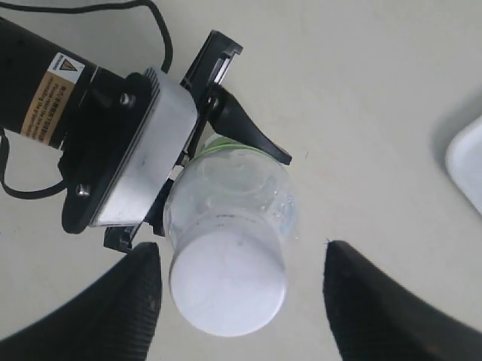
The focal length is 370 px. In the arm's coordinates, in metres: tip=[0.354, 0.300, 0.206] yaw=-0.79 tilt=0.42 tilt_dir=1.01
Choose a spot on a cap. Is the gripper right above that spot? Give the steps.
Cap: at (227, 289)
Spot straight below the gripper: (244, 270)
Gap right in the picture: about -0.006 m
Gap up in the picture: about -0.006 m
Picture right, in the arm's axes = (cos(yaw), sin(yaw)) = (cos(-0.79), sin(-0.79)) = (0.704, -0.710)
Picture up, in the arm's axes = (-sin(yaw), cos(yaw)) = (0.710, 0.704)
Move = gap right * picture right + gap up * picture up = -0.006 * (0.704, -0.710) + (-0.006) * (0.710, 0.704) = (-0.008, 0.000) m
Goal = tip + move = (0.354, 0.300) + (-0.008, 0.000) = (0.346, 0.300) m
Distance to move = sqrt((-0.008)^2 + 0.000^2) = 0.008 m
Lined up (within 0.02 m)? 0.008 < 0.02, so yes
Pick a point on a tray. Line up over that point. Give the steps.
Tray: at (468, 162)
Spot straight below the gripper: (244, 270)
Gap right in the picture: about 0.187 m
Gap up in the picture: about 0.051 m
Picture right, in the arm's axes = (cos(yaw), sin(yaw)) = (cos(-0.79), sin(-0.79)) = (0.704, -0.710)
Picture up, in the arm's axes = (-sin(yaw), cos(yaw)) = (0.710, 0.704)
Move = gap right * picture right + gap up * picture up = 0.187 * (0.704, -0.710) + 0.051 * (0.710, 0.704) = (0.168, -0.097) m
Goal = tip + move = (0.354, 0.300) + (0.168, -0.097) = (0.522, 0.203) m
Distance to move = sqrt(0.168^2 + (-0.097)^2) = 0.194 m
Already lined up (within 0.02 m)? 0.194 >= 0.02, so no
